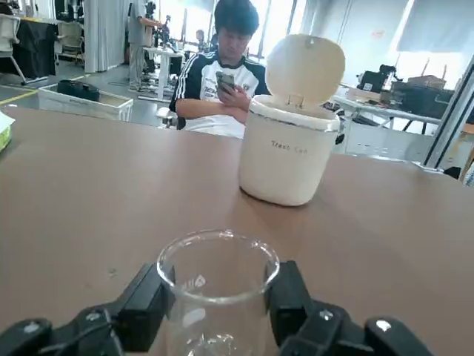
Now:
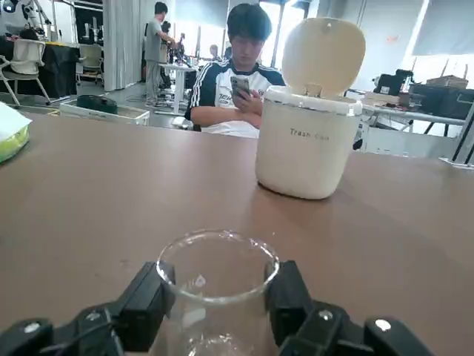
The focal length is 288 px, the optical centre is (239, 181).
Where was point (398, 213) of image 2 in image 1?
[369, 220]
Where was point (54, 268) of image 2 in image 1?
[46, 279]
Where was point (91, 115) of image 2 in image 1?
[72, 102]
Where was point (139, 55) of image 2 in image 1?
[122, 36]
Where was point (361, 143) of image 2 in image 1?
[342, 138]
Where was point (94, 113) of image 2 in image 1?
[75, 99]
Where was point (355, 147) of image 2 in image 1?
[337, 142]
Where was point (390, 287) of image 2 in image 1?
[354, 294]
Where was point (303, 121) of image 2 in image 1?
[283, 134]
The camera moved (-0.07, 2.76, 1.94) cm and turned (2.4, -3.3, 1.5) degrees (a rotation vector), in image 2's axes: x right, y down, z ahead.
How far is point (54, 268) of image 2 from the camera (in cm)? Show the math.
Same point in image 1: (46, 279)
Lens distortion: small
Without the rotation = (46, 279) rotated by (-2.4, 3.3, -1.5) degrees = (69, 294)
Shift in y = 294 - 268 = 26 px
Pixels from centre = 294 - 181 = 113 px
Depth = (focal length · move down - pixels from centre · move ahead) / shift = (288 · 2.76 - 113 · 1.94) / 26 = (794.88 - 219.22) / 26 = 575.66 / 26 = 22.1 cm
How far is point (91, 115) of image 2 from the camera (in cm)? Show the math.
Same point in image 1: (72, 102)
Lens distortion: small
Without the rotation = (72, 102) rotated by (-2.4, 3.3, -1.5) degrees = (93, 121)
Shift in y = 121 - 115 = 6 px, too small to triangulate
Estimated depth ≈ 155.9 cm
